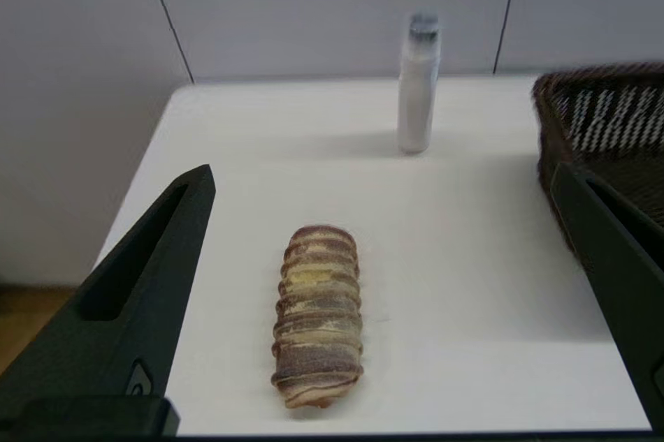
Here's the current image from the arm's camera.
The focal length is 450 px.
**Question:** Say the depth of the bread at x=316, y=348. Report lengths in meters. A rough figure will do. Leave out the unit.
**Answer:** 0.33

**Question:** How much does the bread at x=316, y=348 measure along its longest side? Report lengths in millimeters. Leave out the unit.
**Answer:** 145

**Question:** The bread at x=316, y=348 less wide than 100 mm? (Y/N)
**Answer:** Y

